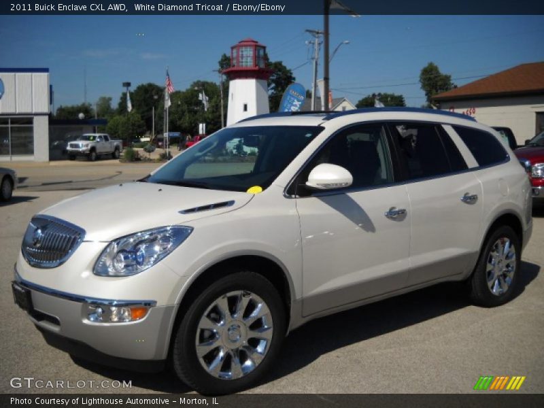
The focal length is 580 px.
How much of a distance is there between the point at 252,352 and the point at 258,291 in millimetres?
419

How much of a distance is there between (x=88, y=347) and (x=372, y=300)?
2201 mm

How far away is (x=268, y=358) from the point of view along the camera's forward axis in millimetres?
3900

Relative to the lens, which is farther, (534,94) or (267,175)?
(534,94)

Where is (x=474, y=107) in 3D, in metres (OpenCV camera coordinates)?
(12.56, -5.97, 36.00)

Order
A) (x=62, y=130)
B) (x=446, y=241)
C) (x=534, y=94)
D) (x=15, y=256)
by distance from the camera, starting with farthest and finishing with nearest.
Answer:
1. (x=62, y=130)
2. (x=534, y=94)
3. (x=15, y=256)
4. (x=446, y=241)

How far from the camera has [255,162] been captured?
4.73 metres

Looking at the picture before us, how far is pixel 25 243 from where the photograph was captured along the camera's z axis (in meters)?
3.96

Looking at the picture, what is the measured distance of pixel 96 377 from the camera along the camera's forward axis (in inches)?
158

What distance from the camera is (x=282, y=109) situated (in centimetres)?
1908

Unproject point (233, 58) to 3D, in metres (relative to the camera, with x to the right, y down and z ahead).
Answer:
(-2.89, -10.97, 43.59)

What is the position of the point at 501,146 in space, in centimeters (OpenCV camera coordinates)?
(231, -58, 585)

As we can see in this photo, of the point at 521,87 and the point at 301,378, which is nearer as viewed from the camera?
the point at 301,378

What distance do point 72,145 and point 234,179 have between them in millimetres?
41683

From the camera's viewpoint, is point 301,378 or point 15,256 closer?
point 301,378

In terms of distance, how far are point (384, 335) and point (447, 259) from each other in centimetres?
86

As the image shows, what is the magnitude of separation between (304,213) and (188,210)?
0.84m

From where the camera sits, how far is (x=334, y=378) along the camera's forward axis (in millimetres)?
4043

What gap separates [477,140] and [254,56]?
127 feet

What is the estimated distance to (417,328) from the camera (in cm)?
512

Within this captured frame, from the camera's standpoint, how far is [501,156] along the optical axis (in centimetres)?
578

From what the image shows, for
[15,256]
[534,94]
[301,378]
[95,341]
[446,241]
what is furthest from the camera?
[534,94]

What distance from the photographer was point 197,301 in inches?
138
